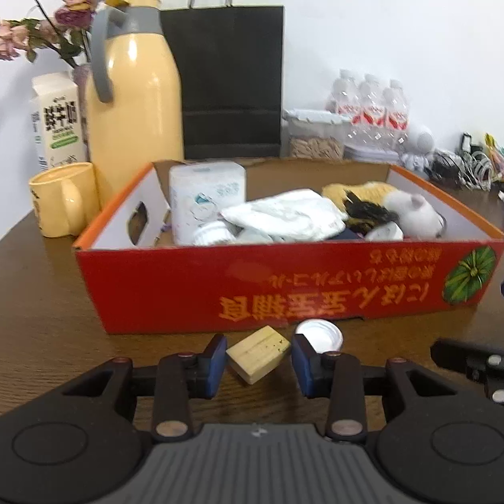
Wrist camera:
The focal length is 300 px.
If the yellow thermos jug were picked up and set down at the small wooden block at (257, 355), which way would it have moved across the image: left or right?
right
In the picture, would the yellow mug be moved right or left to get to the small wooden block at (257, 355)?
right
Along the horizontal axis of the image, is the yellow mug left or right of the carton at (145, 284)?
left
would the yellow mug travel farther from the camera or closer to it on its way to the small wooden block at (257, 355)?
closer
